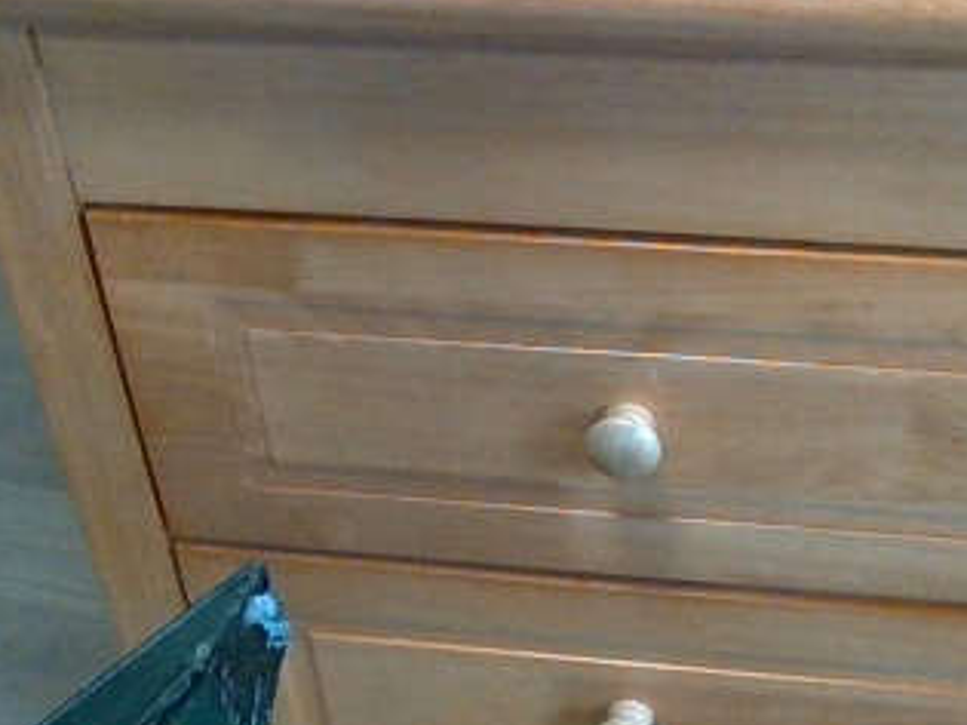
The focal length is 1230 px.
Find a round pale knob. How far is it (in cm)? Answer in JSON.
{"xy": [621, 443], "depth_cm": 41.0}
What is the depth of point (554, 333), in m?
0.410
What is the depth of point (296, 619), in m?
0.500
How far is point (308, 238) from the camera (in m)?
0.400
